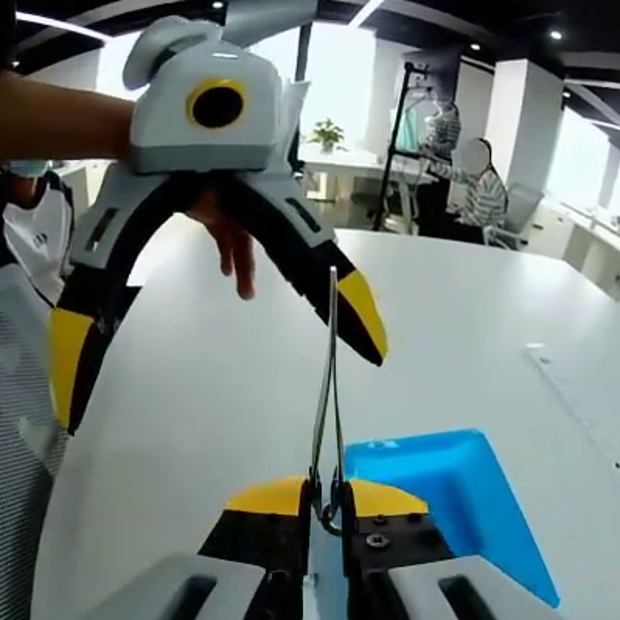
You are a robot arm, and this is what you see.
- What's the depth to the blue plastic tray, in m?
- 0.243 m.
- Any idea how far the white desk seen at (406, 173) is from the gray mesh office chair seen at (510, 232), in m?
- 0.793 m.
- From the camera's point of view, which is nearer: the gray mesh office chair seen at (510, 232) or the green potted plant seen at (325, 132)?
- The gray mesh office chair.
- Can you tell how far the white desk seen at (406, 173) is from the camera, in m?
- 1.964 m.
